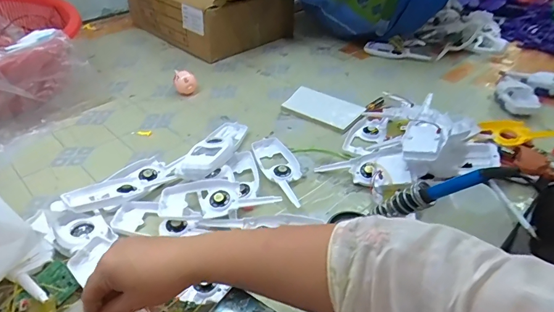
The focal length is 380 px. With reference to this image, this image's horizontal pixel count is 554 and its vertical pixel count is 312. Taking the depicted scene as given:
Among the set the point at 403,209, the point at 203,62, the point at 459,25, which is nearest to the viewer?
the point at 403,209

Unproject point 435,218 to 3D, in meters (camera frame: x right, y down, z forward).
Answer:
(0.220, 0.087, 0.523)

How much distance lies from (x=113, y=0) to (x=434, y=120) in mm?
1222

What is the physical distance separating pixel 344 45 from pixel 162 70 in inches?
19.39

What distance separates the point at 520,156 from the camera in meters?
0.585

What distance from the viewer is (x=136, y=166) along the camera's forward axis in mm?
605

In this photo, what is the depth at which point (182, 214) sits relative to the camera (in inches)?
20.43

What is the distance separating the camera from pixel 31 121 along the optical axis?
709 mm

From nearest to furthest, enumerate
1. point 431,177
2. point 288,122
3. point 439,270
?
point 439,270
point 431,177
point 288,122

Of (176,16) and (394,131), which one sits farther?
(176,16)

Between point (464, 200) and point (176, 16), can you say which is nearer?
point (464, 200)

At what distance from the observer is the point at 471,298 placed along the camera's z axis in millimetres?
247

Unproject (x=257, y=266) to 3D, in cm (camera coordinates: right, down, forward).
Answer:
(-1.6, 9.3, 32.0)

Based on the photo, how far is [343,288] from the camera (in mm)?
287

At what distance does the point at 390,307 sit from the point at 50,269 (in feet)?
1.250

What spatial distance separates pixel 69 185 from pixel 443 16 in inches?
43.30

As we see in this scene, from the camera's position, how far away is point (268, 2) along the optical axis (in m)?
1.019

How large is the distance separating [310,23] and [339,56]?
15.6 cm

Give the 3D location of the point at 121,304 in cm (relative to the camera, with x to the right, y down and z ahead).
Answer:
(-14.0, 13.4, 33.9)

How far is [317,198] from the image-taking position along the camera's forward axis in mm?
564

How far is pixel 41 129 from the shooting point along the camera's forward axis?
2.351ft

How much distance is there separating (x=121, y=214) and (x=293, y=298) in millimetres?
306
